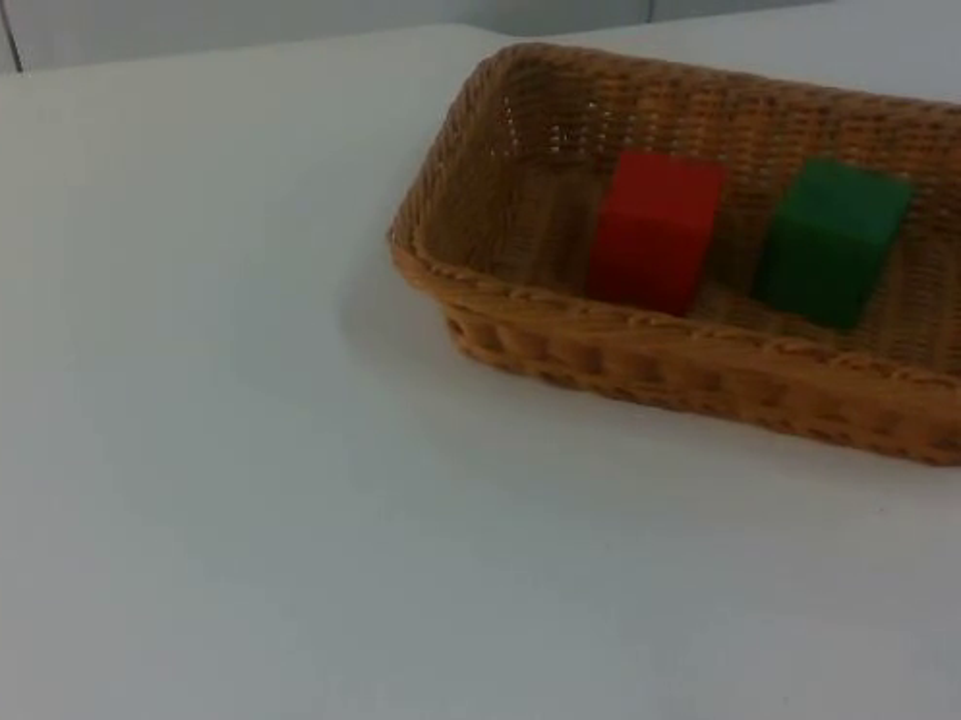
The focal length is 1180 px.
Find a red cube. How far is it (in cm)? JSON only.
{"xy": [658, 227], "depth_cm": 51.7}
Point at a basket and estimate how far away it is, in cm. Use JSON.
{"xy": [633, 359], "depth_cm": 49.7}
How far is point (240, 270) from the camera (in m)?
0.600
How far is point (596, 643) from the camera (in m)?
0.453
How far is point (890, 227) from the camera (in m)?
0.507
